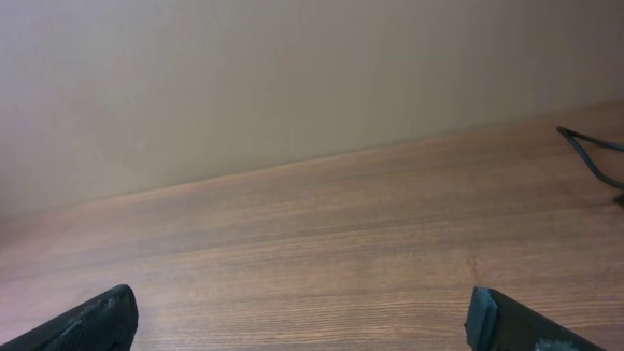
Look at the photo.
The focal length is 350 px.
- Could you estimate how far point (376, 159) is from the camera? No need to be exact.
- 57 centimeters
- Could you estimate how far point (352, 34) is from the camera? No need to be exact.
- 54 centimeters
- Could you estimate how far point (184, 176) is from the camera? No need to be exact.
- 70 centimeters
